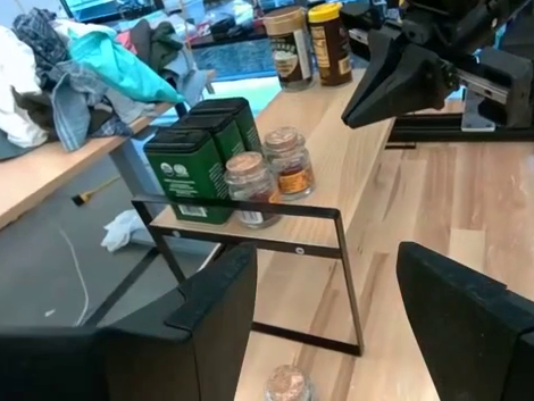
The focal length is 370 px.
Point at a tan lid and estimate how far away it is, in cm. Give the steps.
Location: (283, 21)
Endpoints: (265, 25), (303, 16)
Span in the image = √((303 − 265)² + (25 − 16)²) = 39 px
Physical span ≈ 5.6 cm
Depth = focal length × physical span ÷ span in the image = 370 × 5.6 ÷ 39 = 53.1 cm
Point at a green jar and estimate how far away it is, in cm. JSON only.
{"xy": [183, 156], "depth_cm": 29.5}
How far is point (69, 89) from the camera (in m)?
1.038
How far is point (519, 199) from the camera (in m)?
0.491
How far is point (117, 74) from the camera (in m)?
1.112
